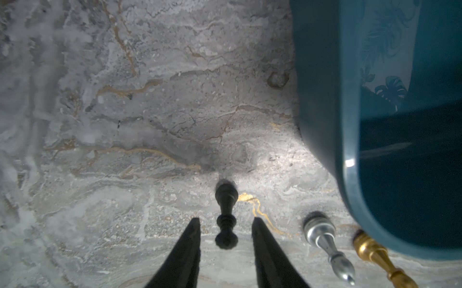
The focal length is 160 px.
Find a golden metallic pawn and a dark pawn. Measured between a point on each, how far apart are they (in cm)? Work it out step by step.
Golden metallic pawn: at (371, 251), depth: about 13.2 cm
Dark pawn: at (227, 195), depth: about 12.1 cm
Difference in the image plane: about 12.8 cm
Depth difference = 13.2 - 12.1 = 1.1 cm
Straight-line distance = sqrt(difference in the image plane^2 + depth difference^2) = sqrt(12.8^2 + 1.1^2) = 12.8 cm
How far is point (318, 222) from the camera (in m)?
0.13
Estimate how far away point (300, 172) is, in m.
0.13
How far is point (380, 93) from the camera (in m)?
0.11
